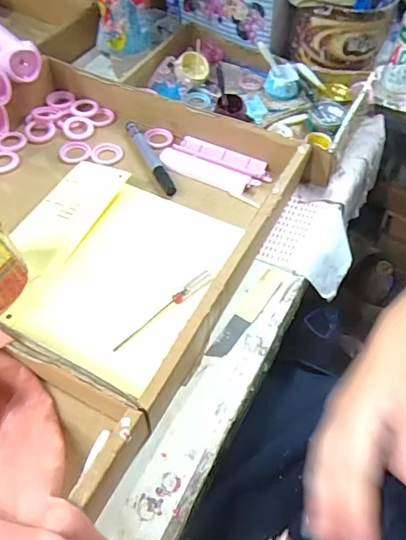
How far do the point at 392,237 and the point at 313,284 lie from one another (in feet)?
1.541

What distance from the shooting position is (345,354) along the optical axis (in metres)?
1.169

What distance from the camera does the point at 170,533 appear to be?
12.44 inches

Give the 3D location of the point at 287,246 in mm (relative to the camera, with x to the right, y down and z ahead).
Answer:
(91, -26, 473)

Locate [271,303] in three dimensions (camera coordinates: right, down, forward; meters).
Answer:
(0.067, 0.033, 0.429)

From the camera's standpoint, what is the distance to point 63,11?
67.7cm

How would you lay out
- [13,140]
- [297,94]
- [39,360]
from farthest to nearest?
[297,94] > [13,140] > [39,360]

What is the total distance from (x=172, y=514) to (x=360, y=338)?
937 millimetres

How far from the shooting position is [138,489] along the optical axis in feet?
1.090

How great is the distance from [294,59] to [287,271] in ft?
1.161

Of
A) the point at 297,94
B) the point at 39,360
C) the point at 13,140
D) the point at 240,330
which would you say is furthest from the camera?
the point at 297,94

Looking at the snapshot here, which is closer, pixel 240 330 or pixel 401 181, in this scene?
pixel 240 330

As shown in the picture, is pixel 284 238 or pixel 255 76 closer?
pixel 284 238

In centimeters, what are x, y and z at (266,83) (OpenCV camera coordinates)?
(9.0, -26.5, 62.3)

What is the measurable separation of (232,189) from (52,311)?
241 millimetres

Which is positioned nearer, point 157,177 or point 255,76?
point 157,177

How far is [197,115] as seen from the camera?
1.741ft

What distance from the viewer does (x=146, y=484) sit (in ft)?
1.096

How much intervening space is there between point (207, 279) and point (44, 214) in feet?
0.632

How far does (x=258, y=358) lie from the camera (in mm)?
398

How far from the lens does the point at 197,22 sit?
65.0 cm

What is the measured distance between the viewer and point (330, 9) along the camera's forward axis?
55.6 cm

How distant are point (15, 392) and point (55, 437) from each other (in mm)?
59
